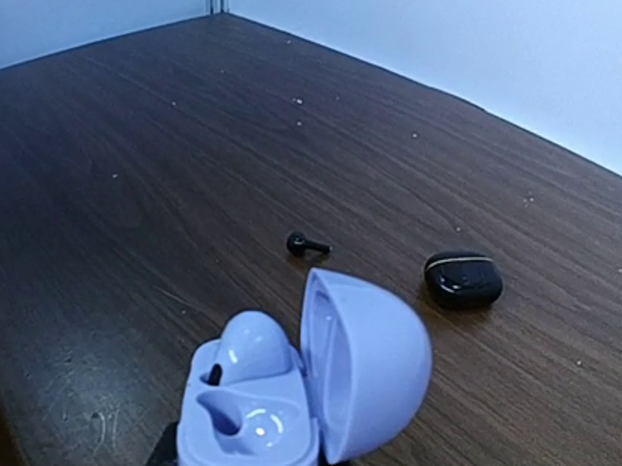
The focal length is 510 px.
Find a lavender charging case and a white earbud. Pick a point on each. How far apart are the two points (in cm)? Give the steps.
Lavender charging case: pixel (251, 438), depth ≈ 6.9 cm
White earbud: pixel (254, 347), depth ≈ 8.5 cm
Difference across the image ≈ 0.9 cm
Depth difference = 8.5 - 6.9 = 1.6 cm
Distance = √(difference across the image² + depth difference²) = √(0.9² + 1.6²) = 1.8 cm
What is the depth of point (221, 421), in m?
0.074
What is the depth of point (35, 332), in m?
0.295
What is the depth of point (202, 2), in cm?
92.6
